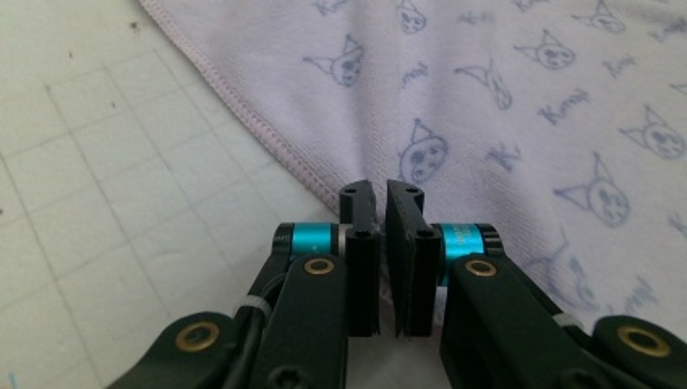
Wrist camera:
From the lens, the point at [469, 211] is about 11.0 centimeters away.
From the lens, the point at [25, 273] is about 9.6 centimeters away.
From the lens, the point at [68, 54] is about 13.5 centimeters away.
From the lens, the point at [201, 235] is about 10.8 centimeters away.
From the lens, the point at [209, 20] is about 15.2 centimeters away.
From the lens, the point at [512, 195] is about 11.2 centimeters away.
